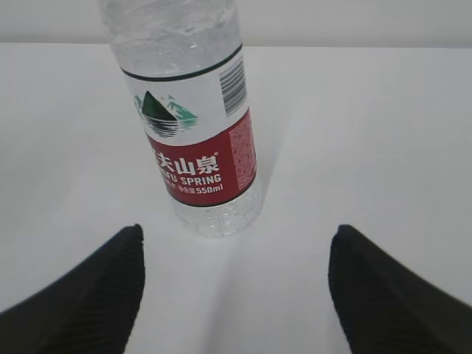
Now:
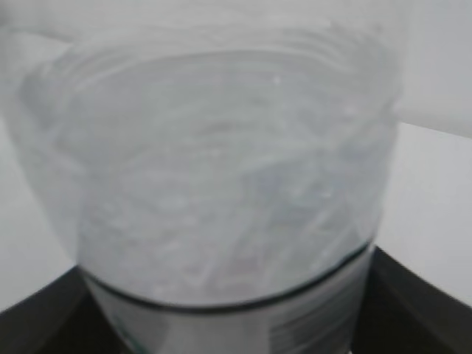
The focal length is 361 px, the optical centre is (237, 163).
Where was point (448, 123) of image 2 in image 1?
[310, 42]
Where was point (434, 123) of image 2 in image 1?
[302, 44]
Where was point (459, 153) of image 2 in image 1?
[318, 58]
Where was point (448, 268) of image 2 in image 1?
[316, 117]
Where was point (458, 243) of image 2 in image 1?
[320, 105]
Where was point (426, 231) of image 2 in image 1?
[303, 104]
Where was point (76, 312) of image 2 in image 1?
on the gripper
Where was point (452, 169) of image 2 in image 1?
[315, 68]
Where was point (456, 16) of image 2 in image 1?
out of view
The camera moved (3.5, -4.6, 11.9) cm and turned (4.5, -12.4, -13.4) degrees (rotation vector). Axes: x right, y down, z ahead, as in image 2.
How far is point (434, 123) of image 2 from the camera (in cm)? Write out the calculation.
Match in image 1: (302, 44)
Lens distortion: small
With the camera's turn undone = (302, 44) rotated by (-4.5, 12.4, 13.4) degrees = (409, 96)
Shift in y = 96 - 123 = -27 px
Pixels from centre = 96 - 163 = -67 px
Depth = (focal length * move down - pixels from centre * move ahead) / shift = (361 * (-4.6) - (-67) * 11.9) / (-27) = (-1660.6 - (-797.3)) / (-27) = -863.3 / (-27) = 32.0 cm
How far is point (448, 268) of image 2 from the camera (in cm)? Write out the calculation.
Match in image 1: (316, 117)
Lens distortion: small
With the camera's turn undone = (316, 117) rotated by (-4.5, 12.4, 13.4) degrees = (408, 173)
Shift in y = 173 - 268 = -95 px
Pixels from centre = 173 - 163 = 10 px
Depth = (focal length * move down - pixels from centre * move ahead) / shift = (361 * (-4.6) - 10 * 11.9) / (-95) = (-1660.6 - 119) / (-95) = -1779.6 / (-95) = 18.7 cm
